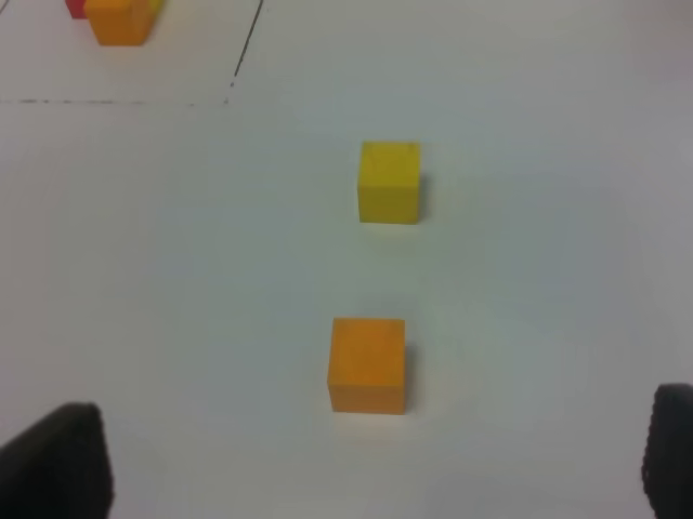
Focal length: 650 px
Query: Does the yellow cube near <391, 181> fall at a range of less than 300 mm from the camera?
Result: nope
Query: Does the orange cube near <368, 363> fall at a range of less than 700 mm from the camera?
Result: yep
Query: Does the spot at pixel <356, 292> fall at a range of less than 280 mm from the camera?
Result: nope
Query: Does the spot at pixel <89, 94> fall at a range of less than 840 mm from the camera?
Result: yep
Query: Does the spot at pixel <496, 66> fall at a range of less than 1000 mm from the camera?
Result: yep
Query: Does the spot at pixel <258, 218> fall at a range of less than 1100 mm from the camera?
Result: yep
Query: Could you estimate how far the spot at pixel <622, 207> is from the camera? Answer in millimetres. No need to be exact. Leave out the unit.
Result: 446
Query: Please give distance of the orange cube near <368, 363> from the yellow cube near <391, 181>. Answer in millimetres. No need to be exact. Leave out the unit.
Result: 131
